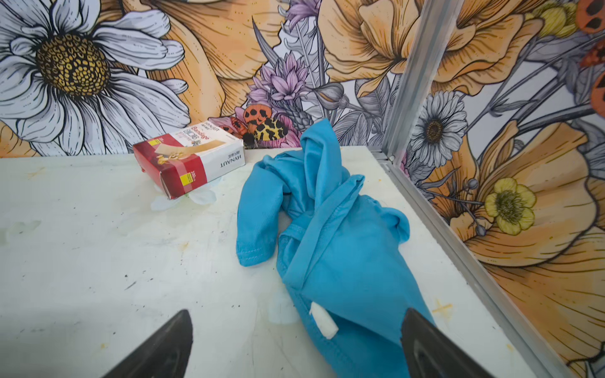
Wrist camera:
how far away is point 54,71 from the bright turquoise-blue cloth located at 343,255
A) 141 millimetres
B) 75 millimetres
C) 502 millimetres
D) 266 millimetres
C)

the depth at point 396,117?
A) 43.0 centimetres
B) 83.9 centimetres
A)

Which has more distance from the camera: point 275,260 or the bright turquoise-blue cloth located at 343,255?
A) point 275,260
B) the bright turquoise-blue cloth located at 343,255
A)

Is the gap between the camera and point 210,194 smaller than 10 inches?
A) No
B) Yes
A)

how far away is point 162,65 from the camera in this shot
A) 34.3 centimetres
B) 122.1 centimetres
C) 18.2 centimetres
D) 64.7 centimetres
A)

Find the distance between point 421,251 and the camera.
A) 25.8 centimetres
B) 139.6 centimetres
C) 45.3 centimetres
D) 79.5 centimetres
A)

